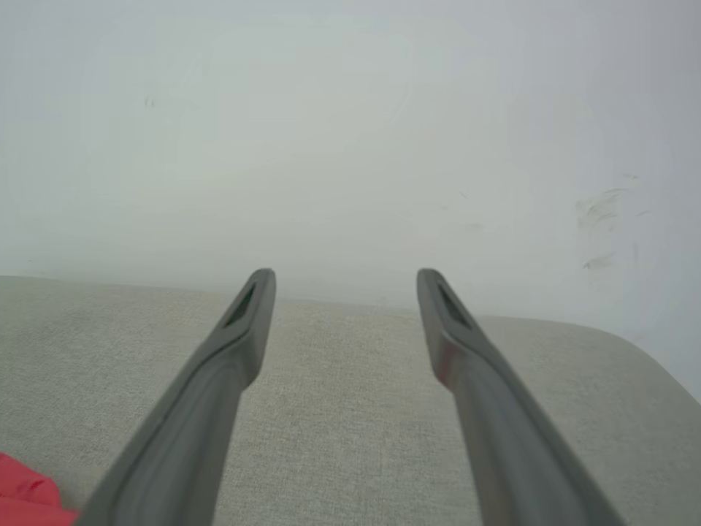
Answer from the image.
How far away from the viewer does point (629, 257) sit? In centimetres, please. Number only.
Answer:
57.7
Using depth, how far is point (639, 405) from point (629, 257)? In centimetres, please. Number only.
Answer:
33.0
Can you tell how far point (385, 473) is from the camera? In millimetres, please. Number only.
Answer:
259
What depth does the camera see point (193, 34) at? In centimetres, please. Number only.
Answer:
51.7
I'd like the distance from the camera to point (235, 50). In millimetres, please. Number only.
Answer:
520
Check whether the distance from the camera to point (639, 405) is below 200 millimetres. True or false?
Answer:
False.
